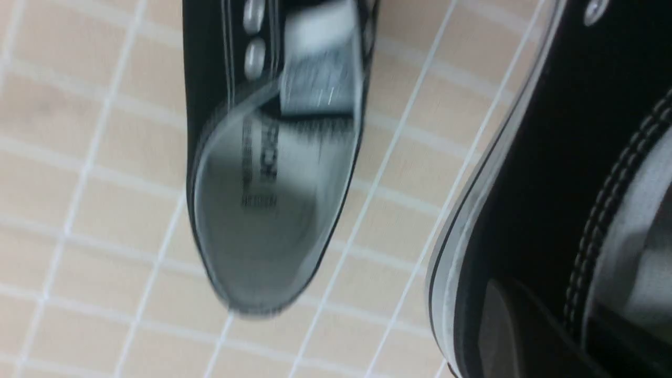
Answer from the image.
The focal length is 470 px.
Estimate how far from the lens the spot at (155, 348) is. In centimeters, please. 27.0
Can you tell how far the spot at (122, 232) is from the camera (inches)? 9.8
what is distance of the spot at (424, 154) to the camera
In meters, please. 0.273
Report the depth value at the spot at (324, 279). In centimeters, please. 28.0
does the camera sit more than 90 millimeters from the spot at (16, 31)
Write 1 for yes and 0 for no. 1
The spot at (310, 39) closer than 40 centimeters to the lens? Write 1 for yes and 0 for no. 1
